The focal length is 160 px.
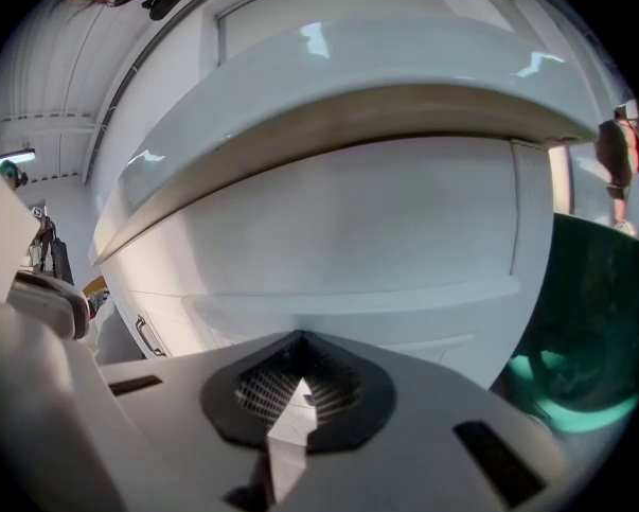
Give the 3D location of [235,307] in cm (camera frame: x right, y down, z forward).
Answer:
(-7.3, 4.6, 12.6)

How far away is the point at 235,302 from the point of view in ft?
0.410

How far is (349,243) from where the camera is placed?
0.097 metres

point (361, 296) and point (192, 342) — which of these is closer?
point (361, 296)

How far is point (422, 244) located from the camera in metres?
0.087

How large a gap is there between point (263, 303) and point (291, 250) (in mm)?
50

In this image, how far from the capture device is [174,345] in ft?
0.696

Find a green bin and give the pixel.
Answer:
[590,346]

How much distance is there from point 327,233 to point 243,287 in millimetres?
81

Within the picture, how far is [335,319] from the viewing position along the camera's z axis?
108 mm

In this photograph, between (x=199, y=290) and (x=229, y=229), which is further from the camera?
(x=199, y=290)

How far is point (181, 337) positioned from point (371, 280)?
286mm

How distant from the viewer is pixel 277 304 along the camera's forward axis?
0.376 ft

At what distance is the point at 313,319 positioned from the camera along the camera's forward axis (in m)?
0.111

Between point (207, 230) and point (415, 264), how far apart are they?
0.148 metres

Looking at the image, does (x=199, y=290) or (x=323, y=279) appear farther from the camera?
(x=199, y=290)

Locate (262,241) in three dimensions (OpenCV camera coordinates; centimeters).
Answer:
(-3.9, -1.0, 10.6)

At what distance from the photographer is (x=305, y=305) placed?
11.1 centimetres
